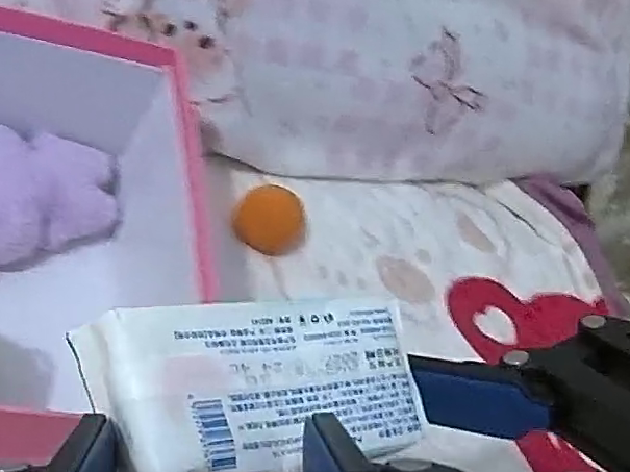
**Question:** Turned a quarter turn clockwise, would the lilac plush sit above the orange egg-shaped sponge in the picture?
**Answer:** yes

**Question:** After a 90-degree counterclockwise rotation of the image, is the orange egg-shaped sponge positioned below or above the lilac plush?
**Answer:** above

